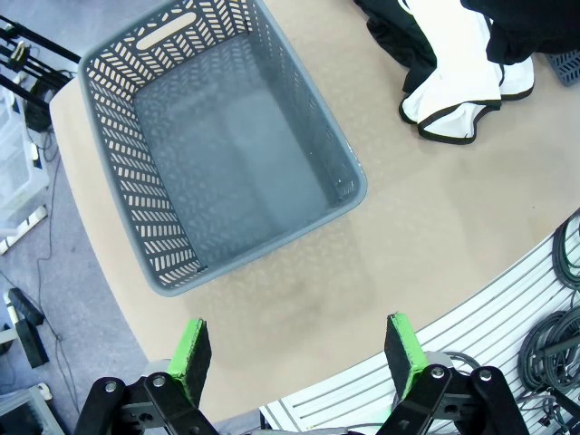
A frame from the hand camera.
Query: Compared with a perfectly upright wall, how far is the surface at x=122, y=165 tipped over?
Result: 2 deg
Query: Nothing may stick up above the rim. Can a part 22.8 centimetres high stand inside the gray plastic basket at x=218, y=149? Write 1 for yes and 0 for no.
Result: 0
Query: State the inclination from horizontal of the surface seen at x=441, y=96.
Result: 21 deg
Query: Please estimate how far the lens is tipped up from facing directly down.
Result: 4 deg
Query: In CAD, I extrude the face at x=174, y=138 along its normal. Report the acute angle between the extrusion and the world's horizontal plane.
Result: 89 deg
